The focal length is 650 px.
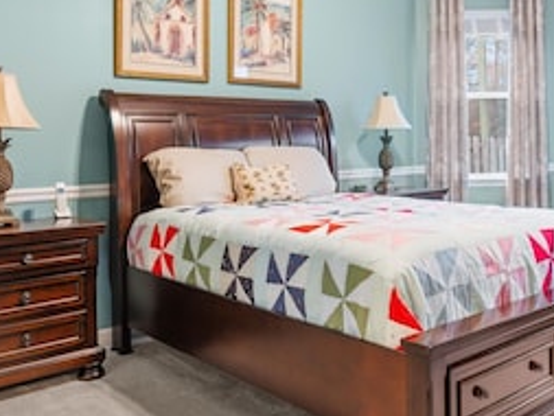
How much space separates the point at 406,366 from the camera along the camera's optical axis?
219cm

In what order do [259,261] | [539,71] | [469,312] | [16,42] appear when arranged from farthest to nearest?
1. [539,71]
2. [16,42]
3. [259,261]
4. [469,312]

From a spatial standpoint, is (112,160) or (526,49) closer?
(112,160)

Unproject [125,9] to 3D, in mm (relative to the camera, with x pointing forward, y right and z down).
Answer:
(3979, -897, -1212)

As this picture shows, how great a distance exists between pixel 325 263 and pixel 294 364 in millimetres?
470

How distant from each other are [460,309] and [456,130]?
3506 millimetres

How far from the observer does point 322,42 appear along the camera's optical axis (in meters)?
5.01

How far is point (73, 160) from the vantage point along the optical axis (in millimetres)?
3914

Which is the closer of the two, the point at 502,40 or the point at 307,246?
the point at 307,246

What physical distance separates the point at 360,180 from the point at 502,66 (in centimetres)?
174

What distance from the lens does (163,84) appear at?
4.23m

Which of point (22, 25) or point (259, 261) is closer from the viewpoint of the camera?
point (259, 261)

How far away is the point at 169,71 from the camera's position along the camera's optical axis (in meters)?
4.23

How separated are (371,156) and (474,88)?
1.24 metres

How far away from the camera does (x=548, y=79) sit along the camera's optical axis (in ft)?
17.7

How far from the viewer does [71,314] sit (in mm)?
3426

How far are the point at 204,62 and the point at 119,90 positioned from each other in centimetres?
63

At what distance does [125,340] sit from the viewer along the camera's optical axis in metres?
3.89

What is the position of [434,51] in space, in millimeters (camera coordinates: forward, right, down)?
(5512, 1403, -1386)

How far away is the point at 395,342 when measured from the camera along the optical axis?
2.19 meters

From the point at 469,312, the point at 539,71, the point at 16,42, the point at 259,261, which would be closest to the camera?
the point at 469,312

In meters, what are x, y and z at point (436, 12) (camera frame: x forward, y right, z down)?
(5.47, 1.42, -1.73)

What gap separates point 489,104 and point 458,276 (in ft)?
12.5
